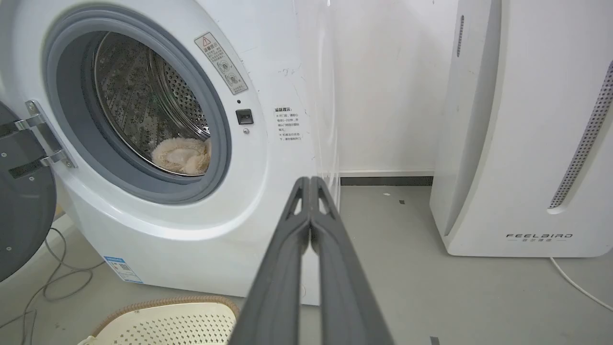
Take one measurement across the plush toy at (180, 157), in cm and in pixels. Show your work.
True span ≈ 8.1 cm
Opposite edges: (179, 172), (182, 138)
Span in pixels = √((182 - 179)² + (172 - 138)²) = 34 px
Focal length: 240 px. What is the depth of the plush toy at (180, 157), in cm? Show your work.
Depth = focal length · true span / span in pixels = 240 · 8.1 / 34 = 57.2 cm
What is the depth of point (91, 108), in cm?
45.8
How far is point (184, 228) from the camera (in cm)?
50.2
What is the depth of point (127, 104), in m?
0.540
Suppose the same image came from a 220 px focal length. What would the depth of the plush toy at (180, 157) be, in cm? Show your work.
Depth = focal length · true span / span in pixels = 220 · 8.1 / 34 = 52.4 cm
